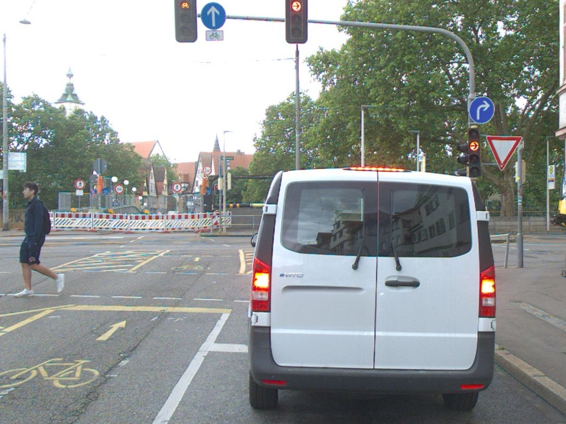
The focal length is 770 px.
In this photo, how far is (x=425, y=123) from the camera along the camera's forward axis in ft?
139

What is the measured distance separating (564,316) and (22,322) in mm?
7797

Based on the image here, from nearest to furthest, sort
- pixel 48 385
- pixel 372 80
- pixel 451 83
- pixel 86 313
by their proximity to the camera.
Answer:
pixel 48 385 < pixel 86 313 < pixel 372 80 < pixel 451 83

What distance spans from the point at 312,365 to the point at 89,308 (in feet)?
24.1

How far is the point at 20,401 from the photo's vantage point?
21.6 ft

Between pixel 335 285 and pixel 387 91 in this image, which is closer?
pixel 335 285

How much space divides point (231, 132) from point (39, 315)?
30010 mm

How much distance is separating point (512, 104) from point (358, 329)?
4057 cm

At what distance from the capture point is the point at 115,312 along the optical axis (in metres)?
11.6

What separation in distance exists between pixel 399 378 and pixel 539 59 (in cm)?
4184

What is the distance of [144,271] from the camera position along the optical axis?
18.4 m

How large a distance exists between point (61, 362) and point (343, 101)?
38.3m

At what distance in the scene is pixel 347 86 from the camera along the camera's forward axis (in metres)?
43.8

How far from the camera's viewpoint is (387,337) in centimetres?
537

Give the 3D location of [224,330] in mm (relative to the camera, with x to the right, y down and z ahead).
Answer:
(-759, 1488, 10131)

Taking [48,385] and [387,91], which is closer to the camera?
[48,385]

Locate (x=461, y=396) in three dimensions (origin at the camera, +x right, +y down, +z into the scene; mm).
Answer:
(1315, 1299, 5571)

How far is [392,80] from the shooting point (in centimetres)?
4144

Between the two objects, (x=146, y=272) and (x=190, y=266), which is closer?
(x=146, y=272)

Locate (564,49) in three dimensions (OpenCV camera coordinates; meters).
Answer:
(7.15, -3.95, 19.13)

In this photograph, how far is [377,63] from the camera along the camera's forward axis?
41787 mm

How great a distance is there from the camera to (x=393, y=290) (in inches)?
213

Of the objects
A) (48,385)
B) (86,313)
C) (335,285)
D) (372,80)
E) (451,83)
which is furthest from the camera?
(451,83)
